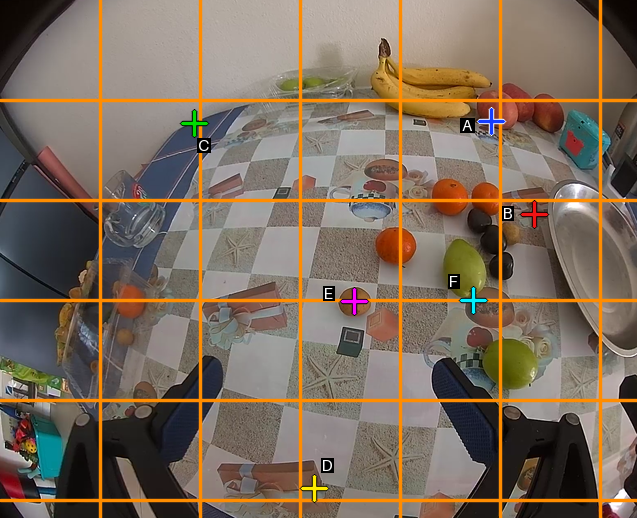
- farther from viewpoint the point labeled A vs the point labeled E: the point labeled A
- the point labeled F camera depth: 197 millimeters
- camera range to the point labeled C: 557 millimeters
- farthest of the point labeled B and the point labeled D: the point labeled B
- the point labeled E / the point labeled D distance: 168 millimeters
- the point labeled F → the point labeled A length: 316 millimeters
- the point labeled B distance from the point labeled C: 752 millimeters
